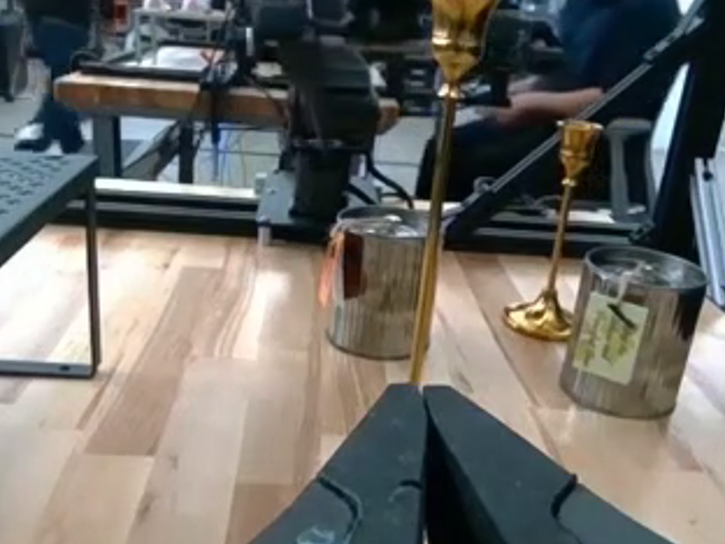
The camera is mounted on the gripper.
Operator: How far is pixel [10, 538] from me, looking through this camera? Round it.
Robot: 13 inches
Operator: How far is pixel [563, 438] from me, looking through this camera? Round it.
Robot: 19 inches
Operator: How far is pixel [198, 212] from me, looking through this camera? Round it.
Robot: 32 inches
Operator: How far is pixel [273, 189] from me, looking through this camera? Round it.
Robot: 33 inches
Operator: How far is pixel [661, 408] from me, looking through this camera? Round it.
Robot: 20 inches
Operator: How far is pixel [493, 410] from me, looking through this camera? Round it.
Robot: 20 inches
